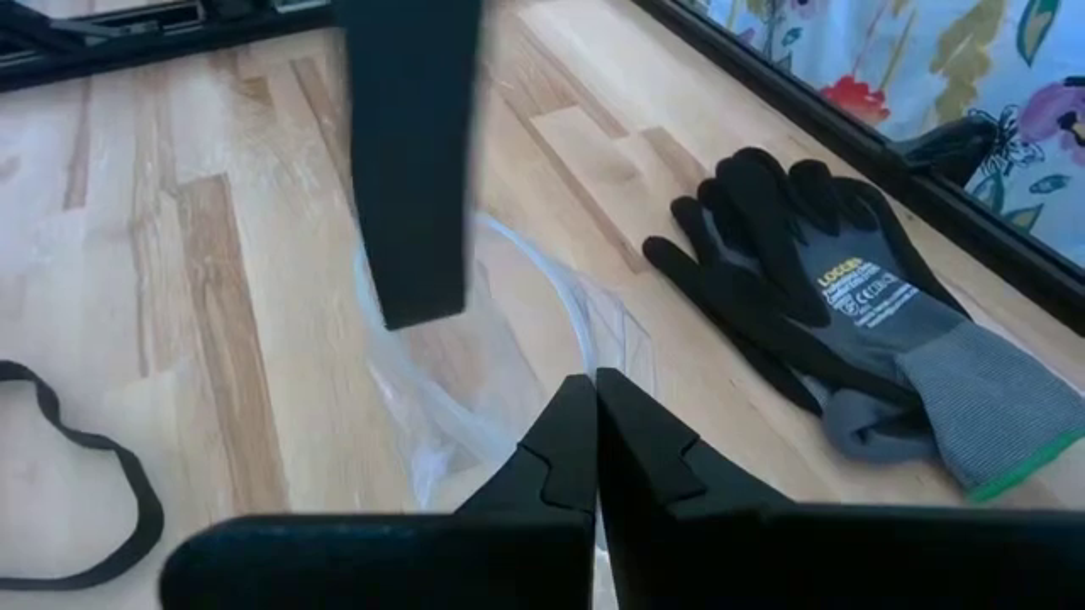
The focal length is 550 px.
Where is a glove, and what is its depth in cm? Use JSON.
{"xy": [841, 305], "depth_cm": 29.7}
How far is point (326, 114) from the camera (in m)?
0.43
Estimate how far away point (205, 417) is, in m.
0.27
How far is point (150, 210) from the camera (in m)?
0.36
